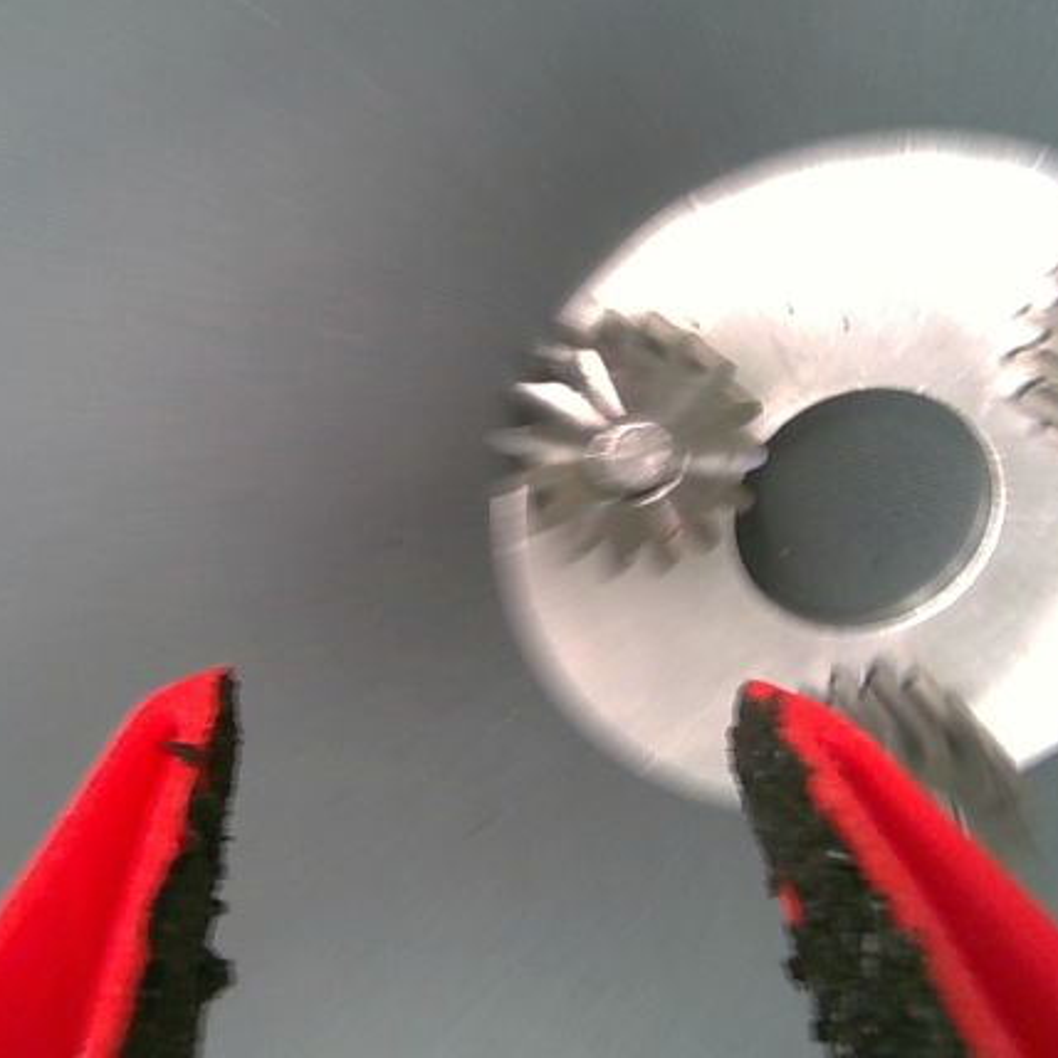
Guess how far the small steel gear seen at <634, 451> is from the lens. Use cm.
It's about 19.2 cm away.
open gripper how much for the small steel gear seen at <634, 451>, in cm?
Close to 5.0 cm.
